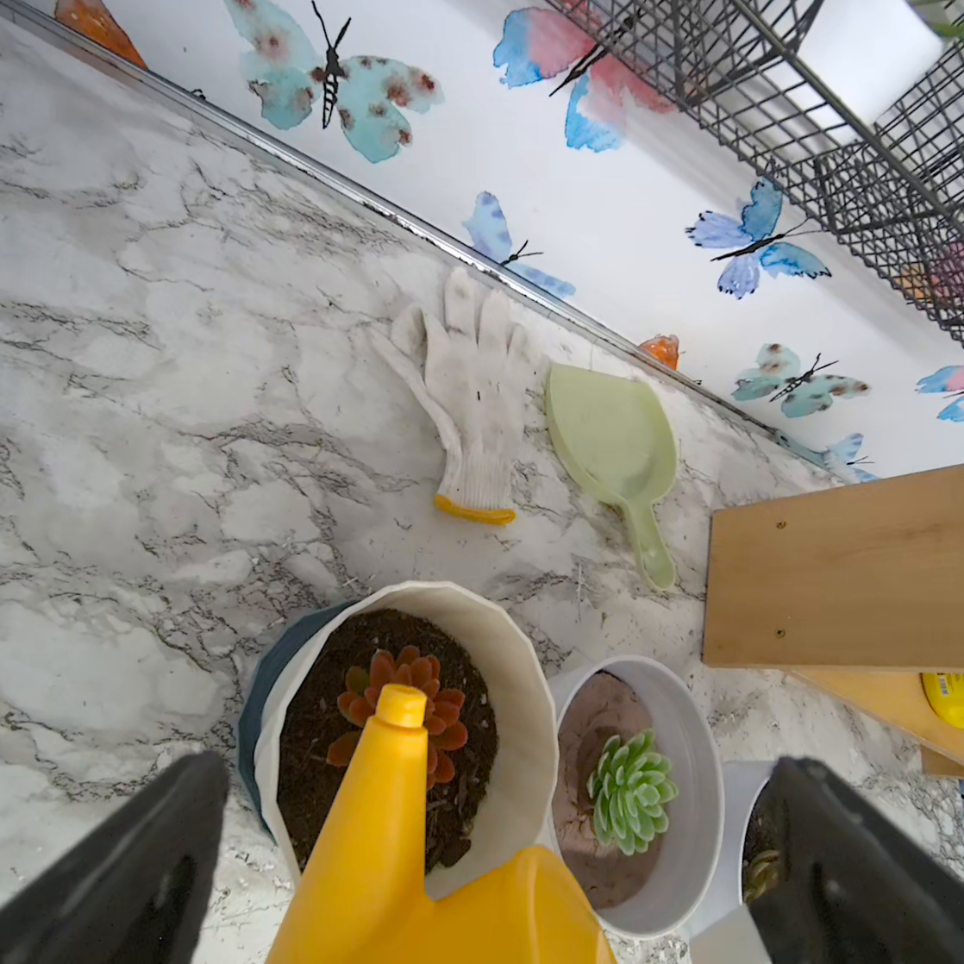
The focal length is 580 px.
How far would the fingers have to move in a straight line to touch the green succulent at [629, 789]? (in millimetres) Approximately 268 mm
How far would the fingers have to move in a straight line to touch the white glove at [470, 403]? (in millimetres) Approximately 385 mm
How far would the fingers have to move in a straight line to touch the ribbed white pot at [520, 671]? (in millimetres) Approximately 221 mm
How far would the fingers have to move in a straight line to touch the orange succulent at [357, 698]? (in millimetres) Approximately 199 mm
How far would the fingers have to move in a straight line to touch the smooth white pot at [692, 735]? (in millimetres) Approximately 317 mm
